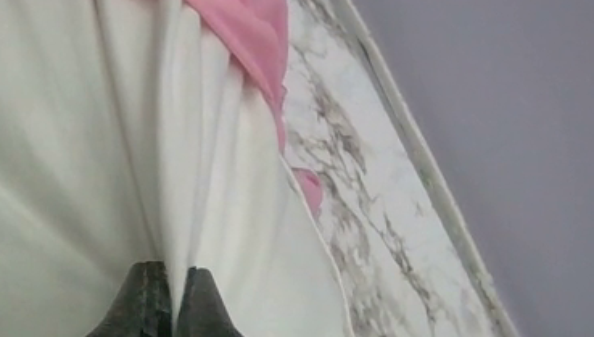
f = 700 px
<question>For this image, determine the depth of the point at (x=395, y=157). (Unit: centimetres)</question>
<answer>68.8</answer>
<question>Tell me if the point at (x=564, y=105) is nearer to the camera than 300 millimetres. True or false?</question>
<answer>False</answer>
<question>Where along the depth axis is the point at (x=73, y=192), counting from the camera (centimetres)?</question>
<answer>16.7</answer>
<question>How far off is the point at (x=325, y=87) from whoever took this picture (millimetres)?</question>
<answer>669</answer>
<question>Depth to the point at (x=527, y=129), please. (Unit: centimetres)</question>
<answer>66.3</answer>
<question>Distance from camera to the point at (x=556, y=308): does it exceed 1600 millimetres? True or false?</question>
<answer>False</answer>
